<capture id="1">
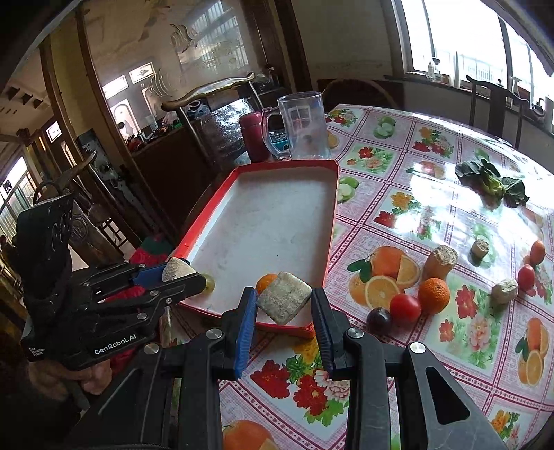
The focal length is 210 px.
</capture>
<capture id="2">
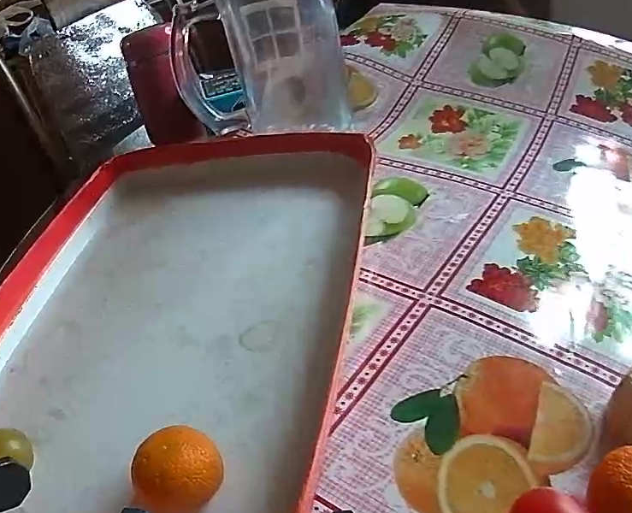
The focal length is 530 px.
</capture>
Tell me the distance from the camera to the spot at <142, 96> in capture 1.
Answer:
Around 3142 millimeters.
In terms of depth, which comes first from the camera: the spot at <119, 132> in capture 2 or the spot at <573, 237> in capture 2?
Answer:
The spot at <573, 237> in capture 2, I think.
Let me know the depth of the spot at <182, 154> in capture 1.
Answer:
I'd say 1021 millimeters.
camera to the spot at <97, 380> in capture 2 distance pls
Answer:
Roughly 243 millimeters from the viewpoint.
